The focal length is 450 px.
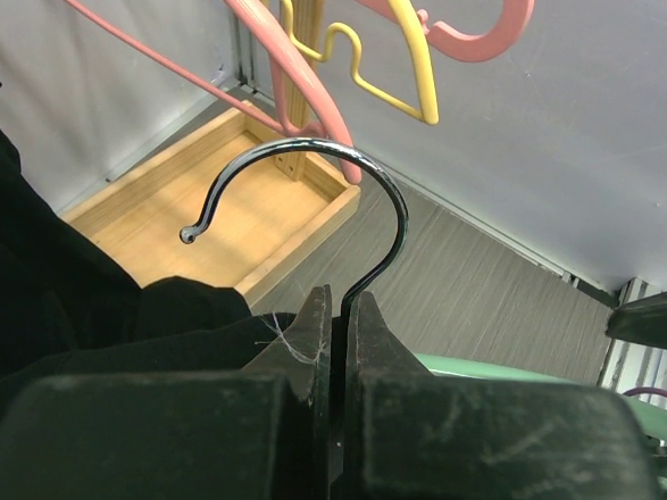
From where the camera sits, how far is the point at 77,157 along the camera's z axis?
2.001ft

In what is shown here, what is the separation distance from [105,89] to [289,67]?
515mm

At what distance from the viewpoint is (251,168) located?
0.675 meters

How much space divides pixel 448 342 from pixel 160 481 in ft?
1.900

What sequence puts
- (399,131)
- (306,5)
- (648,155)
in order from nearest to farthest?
(306,5) → (648,155) → (399,131)

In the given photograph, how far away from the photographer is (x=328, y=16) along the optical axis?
2.069ft

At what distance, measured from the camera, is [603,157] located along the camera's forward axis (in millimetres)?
545

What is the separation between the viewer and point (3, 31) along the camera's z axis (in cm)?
44.9

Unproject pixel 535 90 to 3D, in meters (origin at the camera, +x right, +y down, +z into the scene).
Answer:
(0.248, -0.195, 0.535)

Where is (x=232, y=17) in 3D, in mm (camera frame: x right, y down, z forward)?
(-160, -369, 703)

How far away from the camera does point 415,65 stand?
224mm

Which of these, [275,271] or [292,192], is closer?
[275,271]

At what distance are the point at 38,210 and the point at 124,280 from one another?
111 mm

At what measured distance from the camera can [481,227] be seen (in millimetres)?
712

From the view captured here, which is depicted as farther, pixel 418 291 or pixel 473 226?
pixel 473 226

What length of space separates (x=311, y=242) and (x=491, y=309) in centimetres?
26.2

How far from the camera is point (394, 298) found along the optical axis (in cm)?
59.9

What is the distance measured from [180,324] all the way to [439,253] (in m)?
0.363

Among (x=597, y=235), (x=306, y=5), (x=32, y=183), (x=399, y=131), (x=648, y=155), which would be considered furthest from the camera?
(x=399, y=131)

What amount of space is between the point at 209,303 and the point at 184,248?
13.3cm

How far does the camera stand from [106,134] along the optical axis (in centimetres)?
63.1

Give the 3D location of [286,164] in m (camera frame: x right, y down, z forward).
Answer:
(-0.068, -0.126, 0.658)

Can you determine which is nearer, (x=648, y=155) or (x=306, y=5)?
(x=306, y=5)
